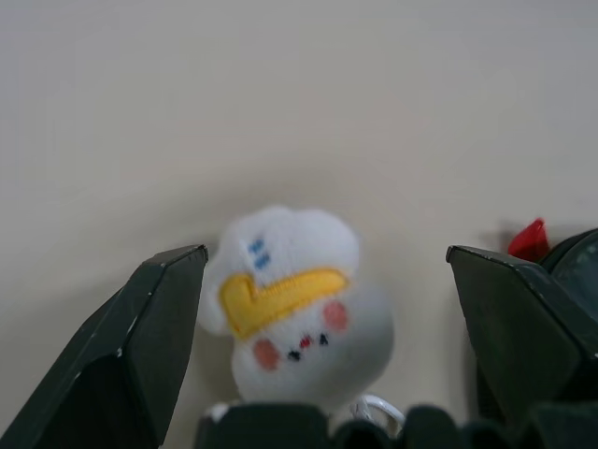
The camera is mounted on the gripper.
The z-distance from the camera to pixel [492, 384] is 78 millimeters.
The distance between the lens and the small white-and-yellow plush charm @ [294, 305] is 107 millimeters.
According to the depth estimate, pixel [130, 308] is 65 millimeters from the camera.
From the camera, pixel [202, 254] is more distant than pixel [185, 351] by 21 millimeters.
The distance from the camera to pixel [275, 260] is 113 millimeters.
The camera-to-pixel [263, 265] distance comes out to 112 millimeters.
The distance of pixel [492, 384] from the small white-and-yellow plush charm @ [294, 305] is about 53 millimeters.
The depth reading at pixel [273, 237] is 117 millimeters.
